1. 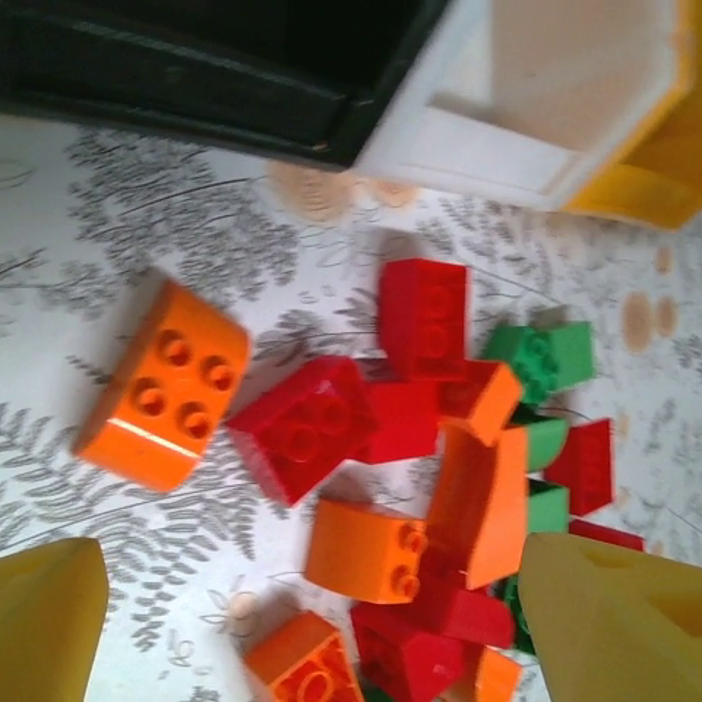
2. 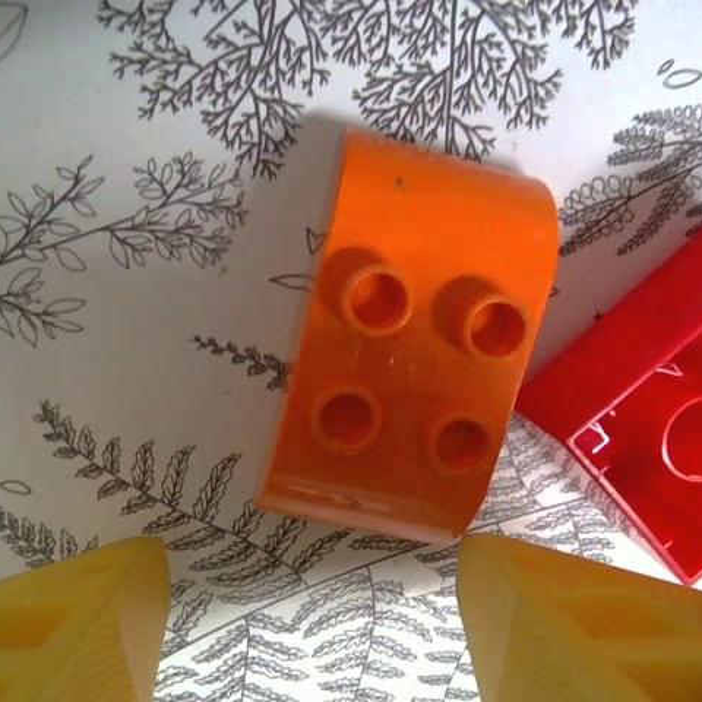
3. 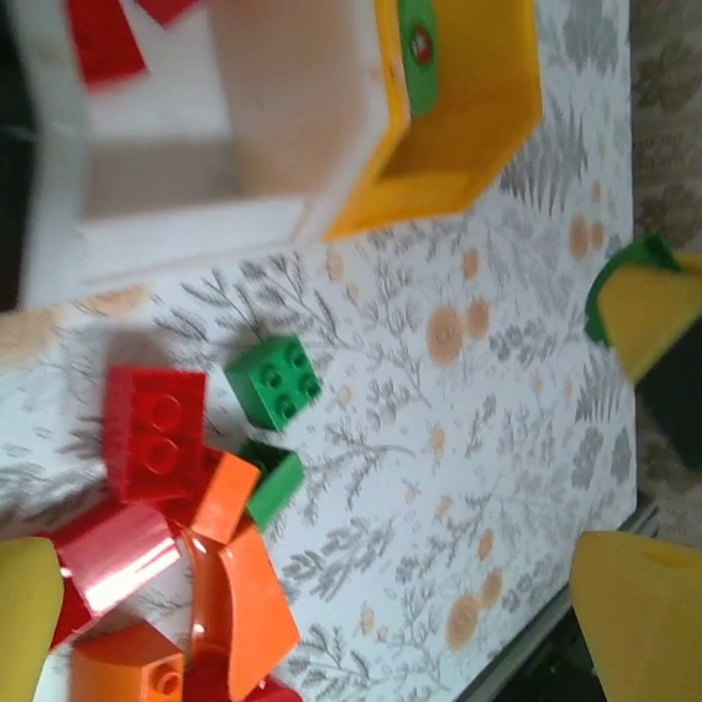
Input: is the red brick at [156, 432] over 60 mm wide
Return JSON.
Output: {"answer": false}
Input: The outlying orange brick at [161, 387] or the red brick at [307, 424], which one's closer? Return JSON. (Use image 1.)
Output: {"answer": "outlying orange brick"}
